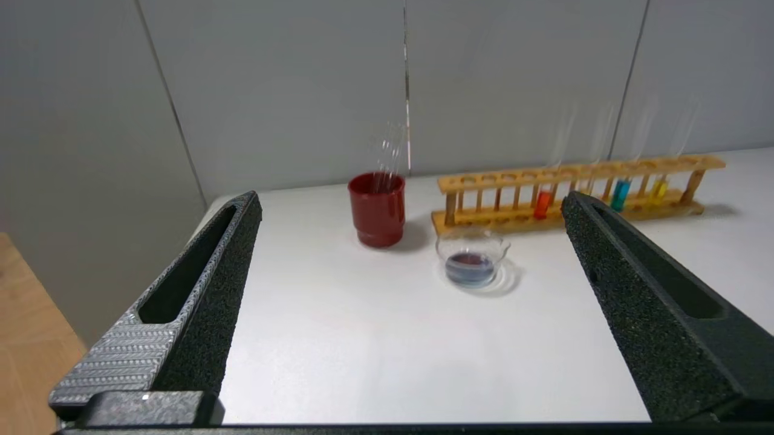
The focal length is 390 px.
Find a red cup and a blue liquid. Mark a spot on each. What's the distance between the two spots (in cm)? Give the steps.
Red cup: at (377, 207), depth ≈ 53.0 cm
Blue liquid: at (468, 264), depth ≈ 51.4 cm
Difference across the image ≈ 14.2 cm
Depth difference = 53.0 - 51.4 = 1.6 cm
Straight-line distance = √(difference across the image² + depth difference²) = √(14.2² + 1.6²) = 14.3 cm
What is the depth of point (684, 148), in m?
0.762
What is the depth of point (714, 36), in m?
0.654
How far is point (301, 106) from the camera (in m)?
0.689
